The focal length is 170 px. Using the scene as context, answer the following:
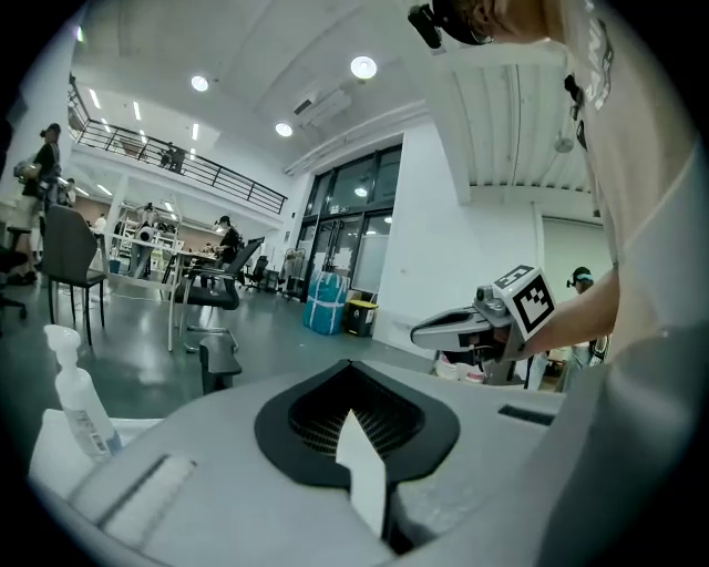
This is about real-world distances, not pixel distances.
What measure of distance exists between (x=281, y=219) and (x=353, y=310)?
16.236 ft

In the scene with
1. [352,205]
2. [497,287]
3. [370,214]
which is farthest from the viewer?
[352,205]

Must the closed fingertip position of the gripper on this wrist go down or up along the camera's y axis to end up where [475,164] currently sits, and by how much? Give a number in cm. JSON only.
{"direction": "up", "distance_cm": 157.7}

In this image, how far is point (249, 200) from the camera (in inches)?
192.50

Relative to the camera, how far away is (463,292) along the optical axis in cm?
211.4

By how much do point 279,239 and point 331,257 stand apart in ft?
8.646

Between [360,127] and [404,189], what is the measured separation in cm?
241.6

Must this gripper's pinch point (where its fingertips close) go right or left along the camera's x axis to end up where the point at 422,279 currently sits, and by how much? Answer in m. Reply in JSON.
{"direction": "right", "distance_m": 1.121}

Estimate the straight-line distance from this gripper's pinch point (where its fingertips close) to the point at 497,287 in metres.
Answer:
0.208

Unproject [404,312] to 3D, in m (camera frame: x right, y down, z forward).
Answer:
(0.872, 0.534, 2.607)

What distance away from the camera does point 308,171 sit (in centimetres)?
532.0

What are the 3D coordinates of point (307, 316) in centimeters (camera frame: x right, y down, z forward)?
(-68.1, 57.3, 256.0)

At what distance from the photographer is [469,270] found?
6.898 feet

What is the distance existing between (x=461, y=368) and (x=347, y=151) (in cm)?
557.3

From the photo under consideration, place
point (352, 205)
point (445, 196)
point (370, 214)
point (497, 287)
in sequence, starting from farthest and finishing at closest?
point (352, 205) → point (370, 214) → point (445, 196) → point (497, 287)

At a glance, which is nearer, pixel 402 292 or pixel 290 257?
pixel 402 292

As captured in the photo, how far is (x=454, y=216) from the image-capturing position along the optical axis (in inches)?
90.39

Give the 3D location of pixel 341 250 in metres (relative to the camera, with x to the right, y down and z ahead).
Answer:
(-0.228, -0.735, 4.196)

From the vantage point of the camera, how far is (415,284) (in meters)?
2.576

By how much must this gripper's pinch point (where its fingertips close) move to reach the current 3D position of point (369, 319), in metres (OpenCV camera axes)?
(0.294, 0.591, 2.554)

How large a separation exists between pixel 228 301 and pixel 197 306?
5.406 ft

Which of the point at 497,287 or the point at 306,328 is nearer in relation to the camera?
the point at 497,287

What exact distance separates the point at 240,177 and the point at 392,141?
4888mm

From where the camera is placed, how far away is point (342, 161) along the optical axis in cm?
454.1

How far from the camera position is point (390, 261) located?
2.904 metres

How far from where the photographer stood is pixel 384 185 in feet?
12.346

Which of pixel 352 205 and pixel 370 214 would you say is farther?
pixel 352 205
